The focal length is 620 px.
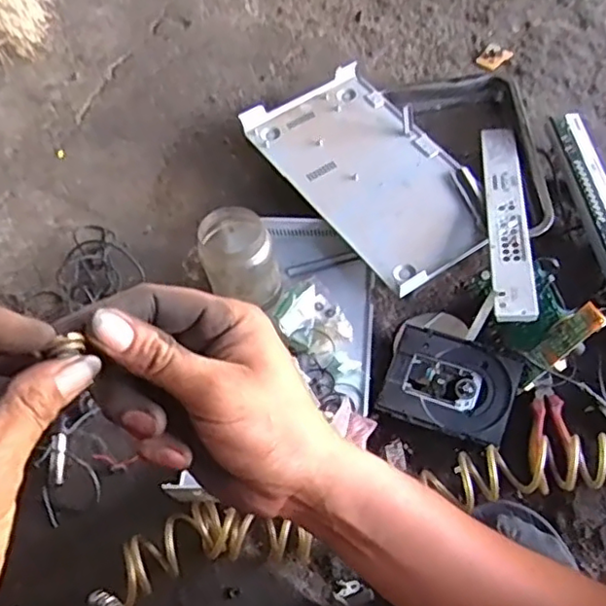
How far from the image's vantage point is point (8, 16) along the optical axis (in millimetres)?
1273

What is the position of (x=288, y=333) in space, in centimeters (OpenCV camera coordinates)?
(-1.6, 4.5, 87.5)

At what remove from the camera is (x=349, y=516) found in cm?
31.8

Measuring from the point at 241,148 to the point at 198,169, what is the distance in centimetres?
8.1

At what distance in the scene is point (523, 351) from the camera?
822mm

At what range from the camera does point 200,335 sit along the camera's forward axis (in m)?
0.321

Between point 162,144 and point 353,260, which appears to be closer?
point 353,260

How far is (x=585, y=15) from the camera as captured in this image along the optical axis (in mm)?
1173

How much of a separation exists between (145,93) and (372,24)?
44.4 centimetres

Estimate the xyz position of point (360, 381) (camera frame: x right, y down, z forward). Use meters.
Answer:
(0.082, 0.110, 0.846)

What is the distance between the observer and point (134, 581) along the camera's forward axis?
2.407ft

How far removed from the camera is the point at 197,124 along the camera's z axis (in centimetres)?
118.4

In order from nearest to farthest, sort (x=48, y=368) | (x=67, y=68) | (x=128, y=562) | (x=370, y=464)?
(x=48, y=368), (x=370, y=464), (x=128, y=562), (x=67, y=68)

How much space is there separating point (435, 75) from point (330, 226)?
412 millimetres

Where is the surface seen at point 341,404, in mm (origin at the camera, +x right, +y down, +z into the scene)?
(54, 135, 811)

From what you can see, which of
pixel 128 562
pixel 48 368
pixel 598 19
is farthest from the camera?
pixel 598 19

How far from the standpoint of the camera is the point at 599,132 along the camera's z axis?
1057mm

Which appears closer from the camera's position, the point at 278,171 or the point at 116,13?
the point at 278,171

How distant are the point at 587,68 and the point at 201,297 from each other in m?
1.051

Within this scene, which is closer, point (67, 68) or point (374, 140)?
point (374, 140)

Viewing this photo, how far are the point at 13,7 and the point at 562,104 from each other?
39.86 inches

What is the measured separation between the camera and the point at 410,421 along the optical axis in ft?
2.646

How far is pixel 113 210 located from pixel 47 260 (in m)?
0.132
